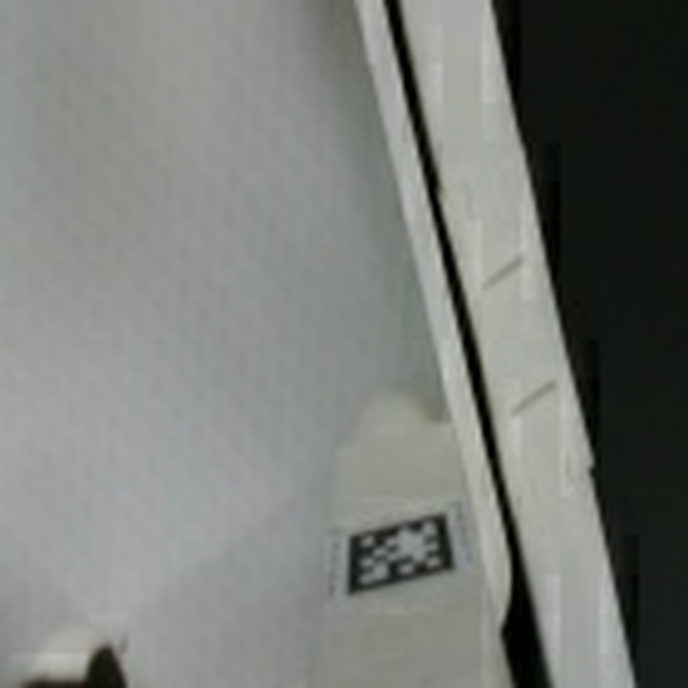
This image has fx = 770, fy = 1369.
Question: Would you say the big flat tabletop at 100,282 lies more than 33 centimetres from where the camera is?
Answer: No.

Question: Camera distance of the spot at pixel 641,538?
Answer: 22.5 centimetres.

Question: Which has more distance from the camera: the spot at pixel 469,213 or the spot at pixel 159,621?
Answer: The spot at pixel 159,621.

